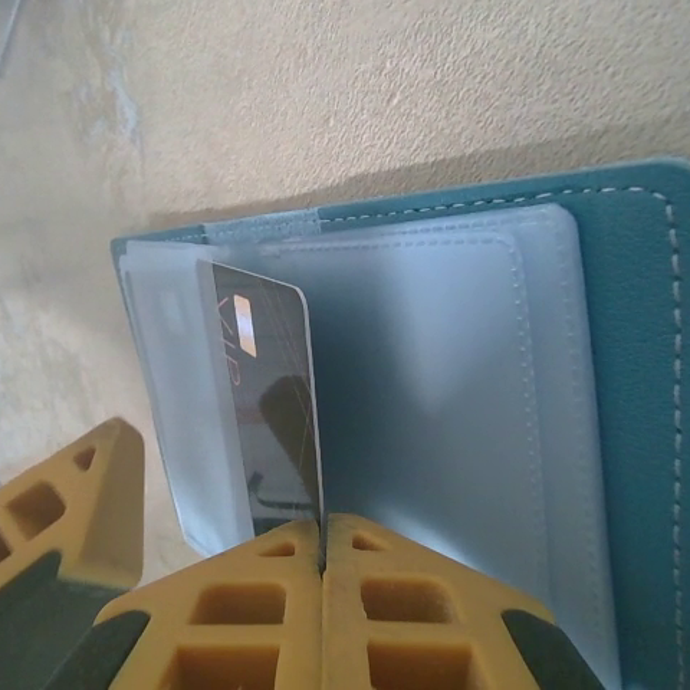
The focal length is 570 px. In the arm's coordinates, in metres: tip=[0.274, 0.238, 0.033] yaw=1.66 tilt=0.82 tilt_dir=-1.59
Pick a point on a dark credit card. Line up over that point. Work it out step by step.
Dark credit card: pixel (278, 417)
Going straight down, the gripper lands at: (397, 499)
Gap right in the picture ≈ -0.025 m
Gap up in the picture ≈ 0.010 m
Picture right, in the arm's axes = (cos(yaw), sin(yaw)) = (cos(1.66), sin(1.66)) = (-0.089, 0.996)
Picture up, in the arm's axes = (-sin(yaw), cos(yaw)) = (-0.996, -0.089)
Move = gap right * picture right + gap up * picture up = -0.025 * (-0.089, 0.996) + 0.010 * (-0.996, -0.089) = (-0.008, -0.026) m
Goal = tip + move = (0.274, 0.238) + (-0.008, -0.026) = (0.266, 0.212) m
Length of the move = sqrt((-0.008)^2 + (-0.026)^2) = 0.027 m
Already lined up (within 0.02 m)? 0.027 >= 0.02, so no
